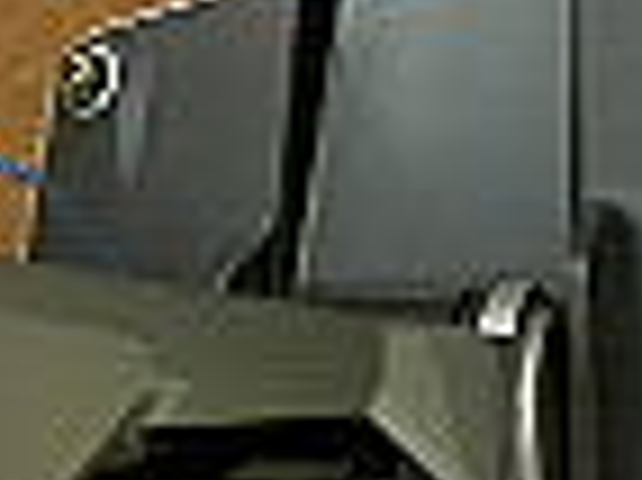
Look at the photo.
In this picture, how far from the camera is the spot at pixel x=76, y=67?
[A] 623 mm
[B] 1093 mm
[A] 623 mm

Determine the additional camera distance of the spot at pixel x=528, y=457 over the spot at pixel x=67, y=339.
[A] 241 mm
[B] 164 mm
[B] 164 mm

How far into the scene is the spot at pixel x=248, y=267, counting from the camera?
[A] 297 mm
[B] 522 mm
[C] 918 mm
[B] 522 mm

